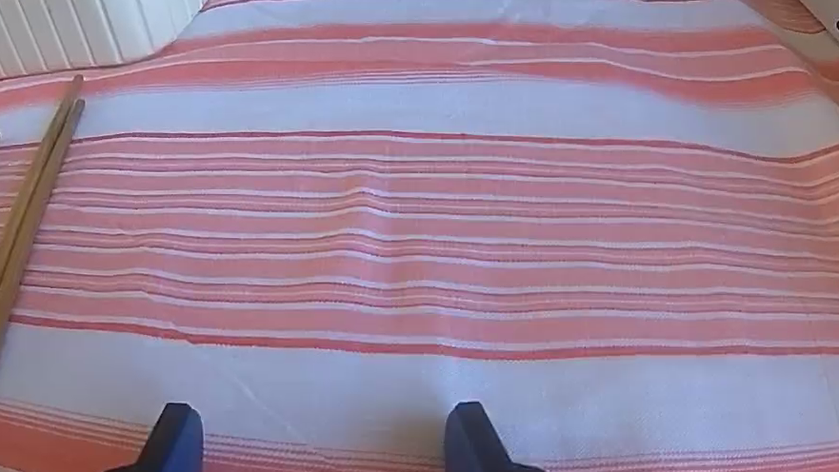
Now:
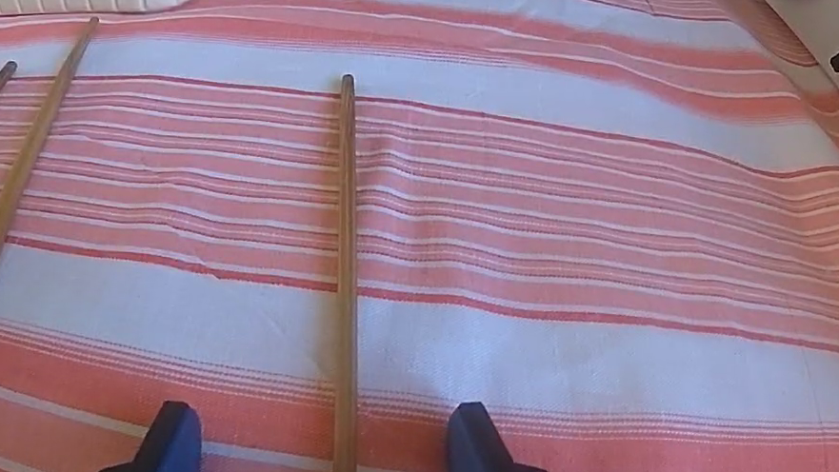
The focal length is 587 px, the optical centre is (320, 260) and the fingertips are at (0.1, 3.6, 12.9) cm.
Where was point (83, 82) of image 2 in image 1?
[62, 146]
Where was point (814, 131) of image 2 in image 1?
[825, 106]
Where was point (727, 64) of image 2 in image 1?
[726, 44]
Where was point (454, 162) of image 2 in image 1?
[434, 193]
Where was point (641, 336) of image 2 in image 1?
[639, 367]
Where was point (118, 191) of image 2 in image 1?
[96, 259]
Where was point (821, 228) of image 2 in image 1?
out of view
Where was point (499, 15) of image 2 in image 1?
[481, 24]
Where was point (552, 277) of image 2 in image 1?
[541, 311]
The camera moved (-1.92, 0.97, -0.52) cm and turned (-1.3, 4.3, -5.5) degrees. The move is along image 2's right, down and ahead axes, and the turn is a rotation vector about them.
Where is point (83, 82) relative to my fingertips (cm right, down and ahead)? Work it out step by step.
Match in image 1: (62, 146)
Lens distortion: large, but it has little effect on this depth
With the camera's turn undone = (62, 146) rotated by (1.3, -4.3, 5.5) degrees = (20, 100)
Shift in x = 20 - 83 = -63 px
Pixels from centre = 20 - 320 = -300 px
Depth = (focal length × move right - pixels from centre × move ahead) / shift = (587 × (-1.92) - (-300) × (-0.52)) / (-63) = (-1127.04 - 156) / (-63) = -1283.04 / (-63) = 20.4 cm
Right of the camera ≈ -9.1 cm
Down from the camera ≈ -6.9 cm
Offset = (right, down, depth) - fingertips = (-9.1, -6.9, 20.4) - (0.1, 3.6, 12.9) = (-9.2, -10.5, 7.5) cm
Is that point where the fingertips would close? no
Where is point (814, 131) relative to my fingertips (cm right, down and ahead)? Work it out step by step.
Match in image 1: (825, 106)
Lens distortion: large, but it has little effect on this depth
With the camera's turn undone = (825, 106) rotated by (1.3, -4.3, 5.5) degrees = (767, 146)
Shift in x = 767 - 814 = -47 px
Pixels from centre = 767 - 320 = 447 px
Depth = (focal length × move right - pixels from centre × move ahead) / shift = (587 × (-1.92) - 447 × (-0.52)) / (-47) = (-1127.04 - (-232.44)) / (-47) = -894.6 / (-47) = 19.0 cm
Right of the camera ≈ 22.5 cm
Down from the camera ≈ -5.9 cm
Offset = (right, down, depth) - fingertips = (22.5, -5.9, 19.0) - (0.1, 3.6, 12.9) = (22.4, -9.5, 6.1) cm
Is that point where the fingertips would close? no
